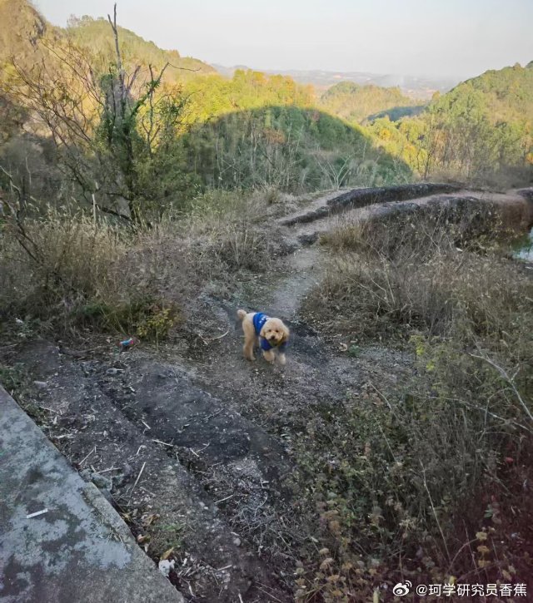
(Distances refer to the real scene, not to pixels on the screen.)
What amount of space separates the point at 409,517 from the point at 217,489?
3.08 ft

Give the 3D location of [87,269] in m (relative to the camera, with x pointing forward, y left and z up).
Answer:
(3.39, 1.53, 0.27)

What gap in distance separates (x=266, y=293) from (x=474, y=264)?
2.43 m

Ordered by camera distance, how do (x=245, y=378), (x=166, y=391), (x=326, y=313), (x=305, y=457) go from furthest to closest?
1. (x=326, y=313)
2. (x=245, y=378)
3. (x=166, y=391)
4. (x=305, y=457)

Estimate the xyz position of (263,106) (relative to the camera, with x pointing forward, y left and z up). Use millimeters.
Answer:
(38844, 286, 19091)

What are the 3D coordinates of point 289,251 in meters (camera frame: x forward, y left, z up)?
(6.39, -0.37, 0.81)

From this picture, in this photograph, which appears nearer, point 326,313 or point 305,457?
point 305,457

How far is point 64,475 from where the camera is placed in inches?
69.7

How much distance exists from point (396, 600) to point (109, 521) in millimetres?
1106

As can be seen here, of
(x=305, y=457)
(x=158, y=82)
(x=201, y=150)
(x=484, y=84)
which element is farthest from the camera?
(x=484, y=84)

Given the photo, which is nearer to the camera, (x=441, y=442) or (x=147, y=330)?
(x=441, y=442)

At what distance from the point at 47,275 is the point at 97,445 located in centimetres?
174

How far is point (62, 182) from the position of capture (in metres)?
6.65

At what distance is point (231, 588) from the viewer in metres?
1.54

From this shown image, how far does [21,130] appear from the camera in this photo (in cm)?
1870

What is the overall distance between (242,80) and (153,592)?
5019 centimetres

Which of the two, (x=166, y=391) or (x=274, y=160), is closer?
(x=166, y=391)

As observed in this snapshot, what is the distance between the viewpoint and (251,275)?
5.32 meters

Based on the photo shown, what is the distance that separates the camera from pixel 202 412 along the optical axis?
101 inches

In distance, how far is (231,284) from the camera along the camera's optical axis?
4.90 m

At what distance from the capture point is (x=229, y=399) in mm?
2998

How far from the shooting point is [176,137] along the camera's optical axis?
6559 millimetres

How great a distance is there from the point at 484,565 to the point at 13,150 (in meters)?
23.3
